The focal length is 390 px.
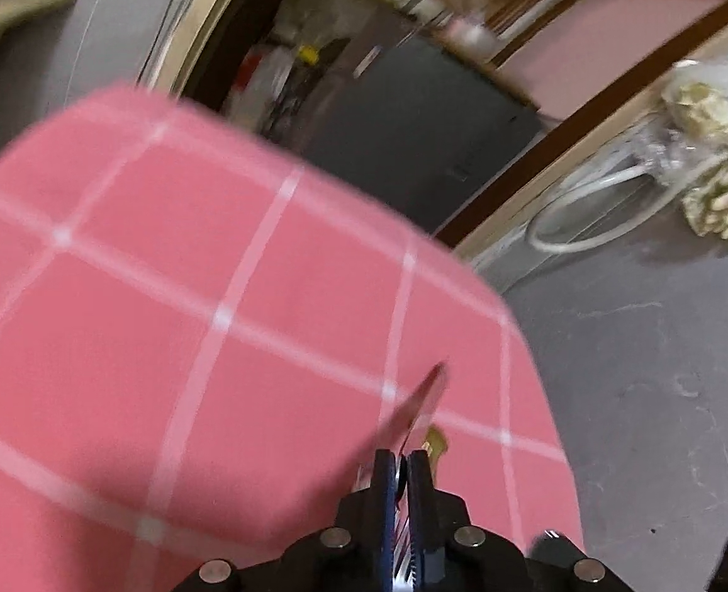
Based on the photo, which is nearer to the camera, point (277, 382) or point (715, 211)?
point (277, 382)

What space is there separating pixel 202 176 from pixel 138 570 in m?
0.211

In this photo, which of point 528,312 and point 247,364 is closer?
point 247,364

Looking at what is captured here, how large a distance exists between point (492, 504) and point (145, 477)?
0.630ft

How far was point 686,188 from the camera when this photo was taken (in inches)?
18.39

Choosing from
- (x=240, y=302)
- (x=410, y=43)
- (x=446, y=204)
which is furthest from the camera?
(x=446, y=204)

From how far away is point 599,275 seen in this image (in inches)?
26.18

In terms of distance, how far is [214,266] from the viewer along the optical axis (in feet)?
0.642

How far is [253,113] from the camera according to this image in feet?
4.445

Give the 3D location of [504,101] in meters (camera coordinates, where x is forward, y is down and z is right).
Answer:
(0.914, -0.544, 0.362)

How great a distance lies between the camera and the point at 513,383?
282 mm

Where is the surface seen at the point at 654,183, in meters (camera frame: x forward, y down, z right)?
(0.525, -0.226, 0.498)

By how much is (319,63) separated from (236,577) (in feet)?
5.481

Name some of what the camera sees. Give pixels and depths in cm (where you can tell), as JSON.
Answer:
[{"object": "knife", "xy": [415, 412], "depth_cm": 21.8}, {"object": "bench", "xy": [154, 301], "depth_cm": 16.7}, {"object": "crumpled yellowish rag", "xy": [727, 176]}]

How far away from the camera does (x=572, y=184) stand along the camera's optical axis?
2.118 ft

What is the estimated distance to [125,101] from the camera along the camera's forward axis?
8.92 inches

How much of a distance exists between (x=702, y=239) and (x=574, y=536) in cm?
59.1

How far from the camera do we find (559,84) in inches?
40.35
